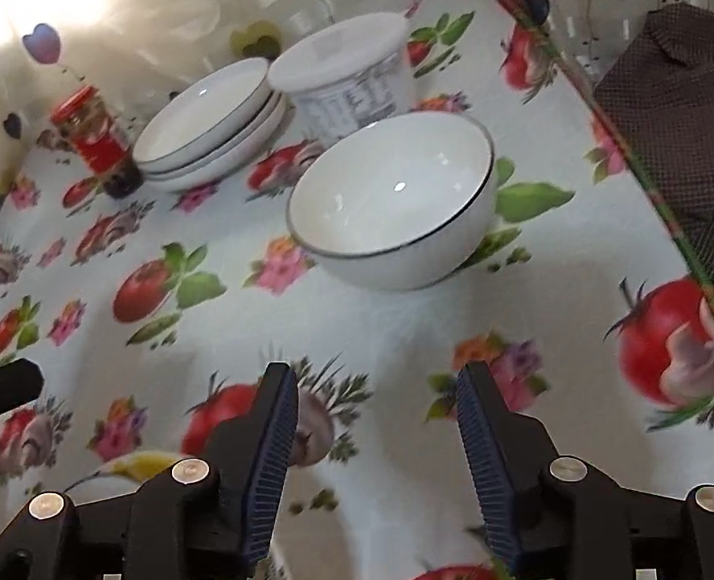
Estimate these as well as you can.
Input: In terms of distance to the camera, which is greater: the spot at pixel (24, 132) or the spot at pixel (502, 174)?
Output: The spot at pixel (24, 132) is the more distant one.
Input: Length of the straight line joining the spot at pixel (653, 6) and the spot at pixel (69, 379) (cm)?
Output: About 75.0 centimeters.
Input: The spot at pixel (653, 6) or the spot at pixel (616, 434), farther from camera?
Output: The spot at pixel (653, 6), I'd say.
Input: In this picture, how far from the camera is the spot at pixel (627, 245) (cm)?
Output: 23.8 centimeters from the camera.
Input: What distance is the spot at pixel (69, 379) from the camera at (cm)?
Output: About 36.6 centimeters.
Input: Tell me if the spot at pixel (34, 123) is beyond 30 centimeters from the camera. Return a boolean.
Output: true
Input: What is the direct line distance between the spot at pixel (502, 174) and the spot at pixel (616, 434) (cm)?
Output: 19.0 centimeters
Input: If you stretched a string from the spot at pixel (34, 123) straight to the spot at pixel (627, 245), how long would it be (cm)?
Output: Just about 81.0 centimeters.
